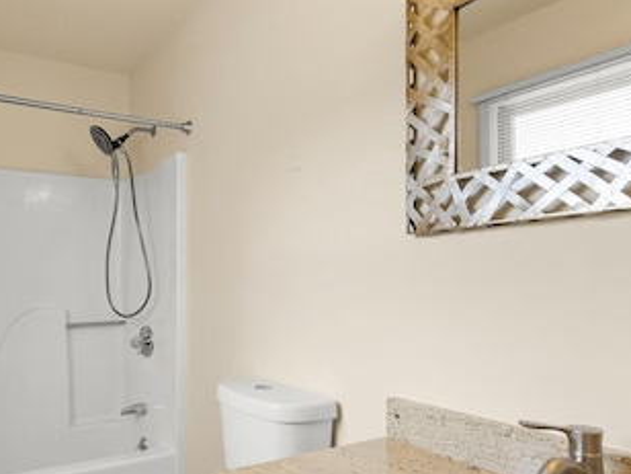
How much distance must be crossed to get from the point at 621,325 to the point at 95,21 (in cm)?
223

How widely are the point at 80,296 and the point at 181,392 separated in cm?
87

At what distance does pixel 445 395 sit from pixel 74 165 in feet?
7.28

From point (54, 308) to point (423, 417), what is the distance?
1.98 m

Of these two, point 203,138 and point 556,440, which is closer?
point 556,440

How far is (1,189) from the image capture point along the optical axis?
220cm

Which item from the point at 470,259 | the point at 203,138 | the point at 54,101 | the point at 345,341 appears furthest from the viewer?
the point at 54,101

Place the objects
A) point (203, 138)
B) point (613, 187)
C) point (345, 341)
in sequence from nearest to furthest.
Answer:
point (613, 187) → point (345, 341) → point (203, 138)

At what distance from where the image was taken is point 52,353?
2275 millimetres

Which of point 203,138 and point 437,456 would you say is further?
point 203,138

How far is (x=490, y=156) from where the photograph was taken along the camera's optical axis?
1.15 metres

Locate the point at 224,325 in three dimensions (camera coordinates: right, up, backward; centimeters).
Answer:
(-37, -34, -185)

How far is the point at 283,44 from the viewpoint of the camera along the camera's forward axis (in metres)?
1.67

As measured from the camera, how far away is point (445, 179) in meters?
1.19

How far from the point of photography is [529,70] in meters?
1.12

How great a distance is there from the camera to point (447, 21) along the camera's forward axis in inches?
48.7

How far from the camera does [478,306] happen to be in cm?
114

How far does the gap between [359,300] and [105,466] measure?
1421mm

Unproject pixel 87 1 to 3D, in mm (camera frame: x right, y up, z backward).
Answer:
(-981, 997, -2014)

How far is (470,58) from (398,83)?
0.60 feet

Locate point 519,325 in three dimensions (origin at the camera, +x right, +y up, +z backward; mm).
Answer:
(369, -180, -1083)

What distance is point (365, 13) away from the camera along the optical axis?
1429 millimetres

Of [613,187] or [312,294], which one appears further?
[312,294]
